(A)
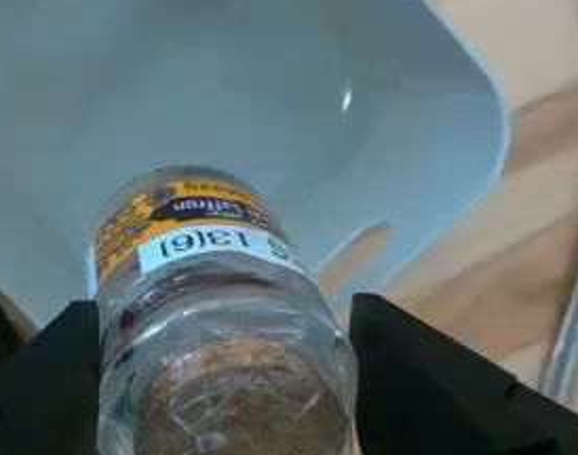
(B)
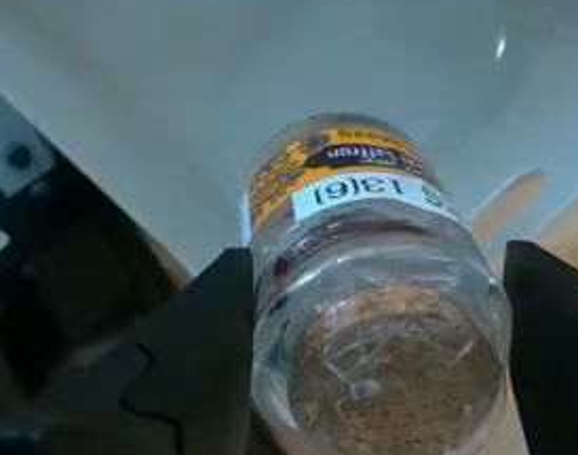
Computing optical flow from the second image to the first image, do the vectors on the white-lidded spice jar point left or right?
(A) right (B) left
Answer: (B) left
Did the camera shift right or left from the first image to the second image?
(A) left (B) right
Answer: (A) left
